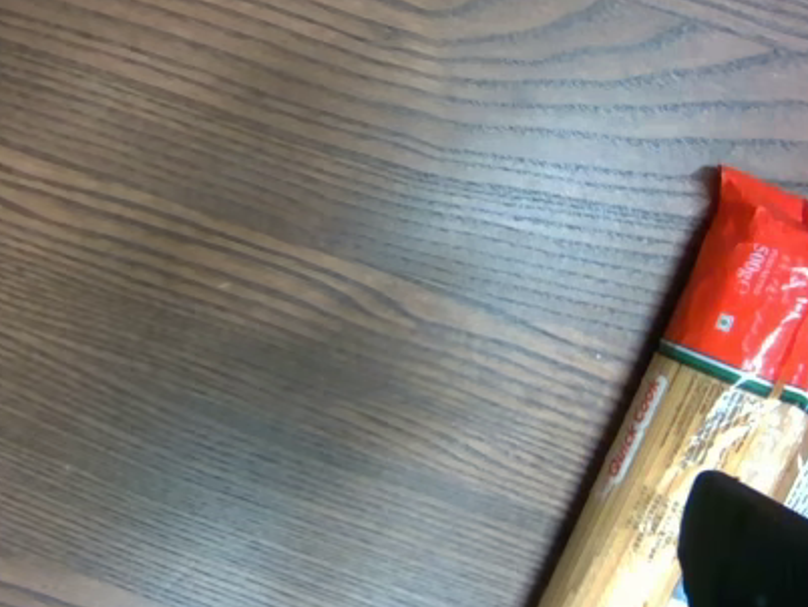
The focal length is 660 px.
With respect to the fingers, the long pasta pack at (x=798, y=348) is located on the right.
